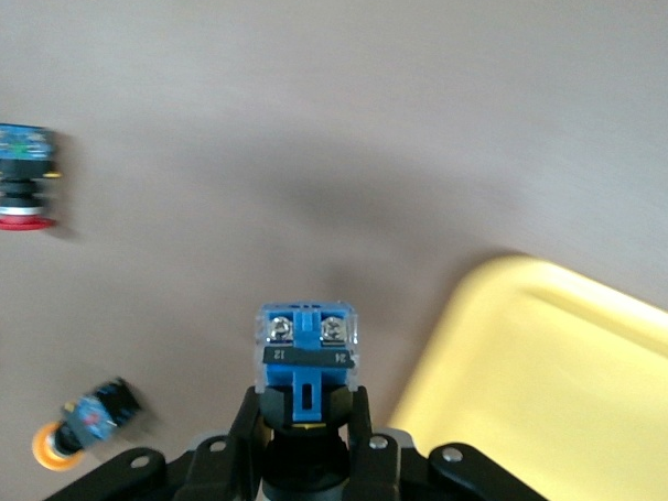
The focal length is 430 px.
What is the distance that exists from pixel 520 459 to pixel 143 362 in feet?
0.910

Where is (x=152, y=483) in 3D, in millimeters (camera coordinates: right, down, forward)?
(-45, 58, 105)

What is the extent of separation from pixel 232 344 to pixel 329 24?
0.725 ft

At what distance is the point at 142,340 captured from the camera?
33.0 cm

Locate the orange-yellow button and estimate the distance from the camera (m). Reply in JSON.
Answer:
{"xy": [85, 423], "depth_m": 0.321}

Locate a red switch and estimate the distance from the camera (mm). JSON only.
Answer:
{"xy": [19, 175], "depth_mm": 311}

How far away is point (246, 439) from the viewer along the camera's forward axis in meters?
0.123

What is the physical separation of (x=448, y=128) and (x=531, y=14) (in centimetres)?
7.0

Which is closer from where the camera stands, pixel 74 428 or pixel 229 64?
pixel 229 64

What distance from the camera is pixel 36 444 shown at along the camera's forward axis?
337mm

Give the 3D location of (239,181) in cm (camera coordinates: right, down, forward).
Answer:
(-6.3, -4.7, 28.7)

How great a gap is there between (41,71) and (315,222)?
0.246 m

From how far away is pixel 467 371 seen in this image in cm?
26.0

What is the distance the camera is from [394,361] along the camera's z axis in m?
0.271

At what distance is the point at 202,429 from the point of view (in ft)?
1.068

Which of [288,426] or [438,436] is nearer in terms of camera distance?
[288,426]

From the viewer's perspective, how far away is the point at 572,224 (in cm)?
23.1

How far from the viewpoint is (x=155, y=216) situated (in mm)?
310

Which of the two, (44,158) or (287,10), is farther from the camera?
(44,158)
